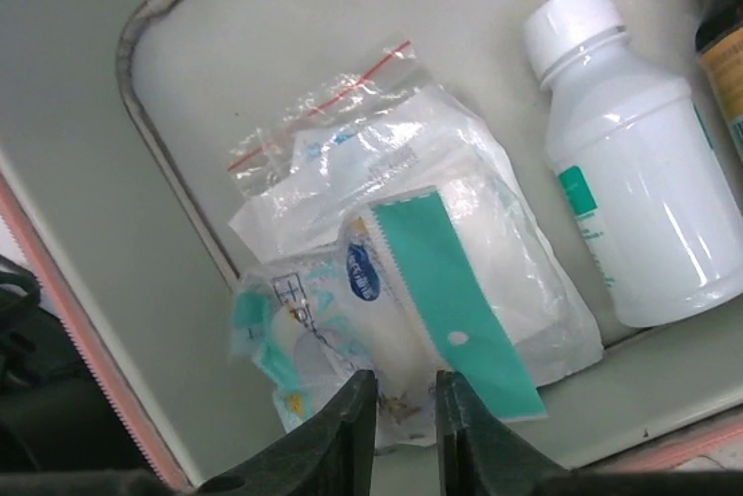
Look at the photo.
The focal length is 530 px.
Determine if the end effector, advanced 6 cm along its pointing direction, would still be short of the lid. yes
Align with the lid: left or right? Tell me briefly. Should be right.
